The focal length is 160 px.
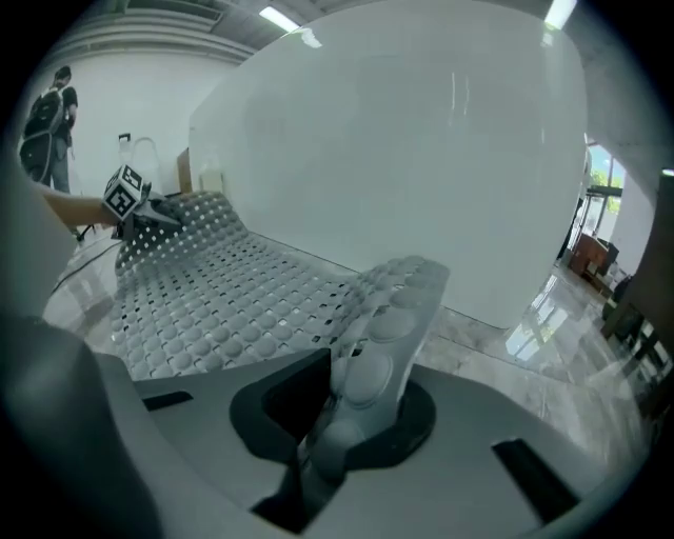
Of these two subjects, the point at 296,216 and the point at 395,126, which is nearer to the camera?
the point at 395,126

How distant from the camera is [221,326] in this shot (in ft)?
0.640

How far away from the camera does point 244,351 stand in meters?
0.175

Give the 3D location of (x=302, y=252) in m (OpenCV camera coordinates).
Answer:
(-0.097, -0.048, 0.425)

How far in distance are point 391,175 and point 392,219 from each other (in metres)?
0.077

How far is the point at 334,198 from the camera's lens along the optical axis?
0.314 m

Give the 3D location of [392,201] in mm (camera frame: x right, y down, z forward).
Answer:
(94, -120, 261)

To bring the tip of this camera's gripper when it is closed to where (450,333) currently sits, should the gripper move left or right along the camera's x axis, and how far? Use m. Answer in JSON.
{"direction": "right", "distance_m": 0.217}

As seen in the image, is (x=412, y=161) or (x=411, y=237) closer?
(x=412, y=161)

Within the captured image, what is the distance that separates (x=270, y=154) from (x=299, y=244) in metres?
0.254

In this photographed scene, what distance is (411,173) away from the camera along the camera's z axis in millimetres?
223

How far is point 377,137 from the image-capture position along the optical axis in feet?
0.719

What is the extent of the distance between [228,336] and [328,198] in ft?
1.009

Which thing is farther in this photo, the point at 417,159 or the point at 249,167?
the point at 249,167

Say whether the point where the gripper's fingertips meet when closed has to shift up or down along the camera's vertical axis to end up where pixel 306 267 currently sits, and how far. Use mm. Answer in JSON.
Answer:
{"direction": "up", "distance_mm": 57}

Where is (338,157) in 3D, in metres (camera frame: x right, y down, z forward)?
(0.000, -0.215, 0.269)

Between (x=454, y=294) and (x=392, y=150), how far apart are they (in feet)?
0.937

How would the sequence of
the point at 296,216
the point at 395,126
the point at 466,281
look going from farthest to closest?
the point at 296,216, the point at 466,281, the point at 395,126

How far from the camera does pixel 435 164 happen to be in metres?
0.198

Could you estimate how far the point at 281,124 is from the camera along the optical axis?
0.943ft

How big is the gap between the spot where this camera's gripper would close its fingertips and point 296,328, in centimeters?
13.0

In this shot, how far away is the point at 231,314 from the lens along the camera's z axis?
0.712ft

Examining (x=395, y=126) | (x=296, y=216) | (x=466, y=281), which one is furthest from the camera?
(x=296, y=216)

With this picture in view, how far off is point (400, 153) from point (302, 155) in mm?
208

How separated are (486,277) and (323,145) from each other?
1.291 ft

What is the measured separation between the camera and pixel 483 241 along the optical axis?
205 millimetres

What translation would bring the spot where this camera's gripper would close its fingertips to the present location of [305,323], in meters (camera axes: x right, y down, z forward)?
(-0.042, 0.028, 0.123)
